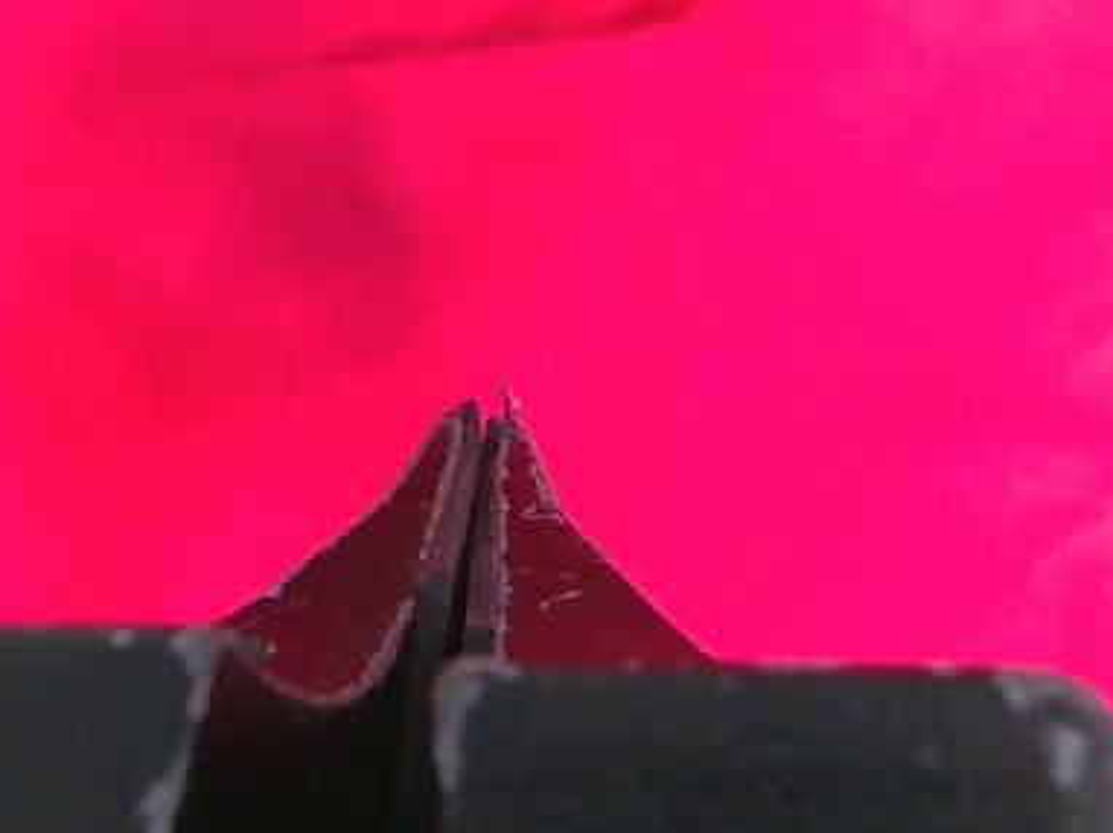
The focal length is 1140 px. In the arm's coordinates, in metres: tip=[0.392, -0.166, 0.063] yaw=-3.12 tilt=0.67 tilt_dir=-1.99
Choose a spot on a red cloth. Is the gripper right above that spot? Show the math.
Red cloth: pixel (863, 53)
Where the gripper would land: (409, 340)
Offset right in the picture ≈ 0.085 m
Offset up in the picture ≈ 0.046 m
Picture right, in the arm's axes = (cos(yaw), sin(yaw)) = (cos(-3.12), sin(-3.12)) = (-1.000, -0.022)
Picture up, in the arm's axes = (-sin(yaw), cos(yaw)) = (0.022, -1.000)
Move = offset right × picture right + offset up × picture up = 0.085 × (-1.000, -0.022) + 0.046 × (0.022, -1.000) = (-0.084, -0.048) m
New position = tip + move = (0.392, -0.166) + (-0.084, -0.048) = (0.308, -0.214) m
Distance to move = √((-0.084)² + (-0.048)²) = 0.097 m
Lined up (within 0.02 m)? 0.097 ≥ 0.02, so no
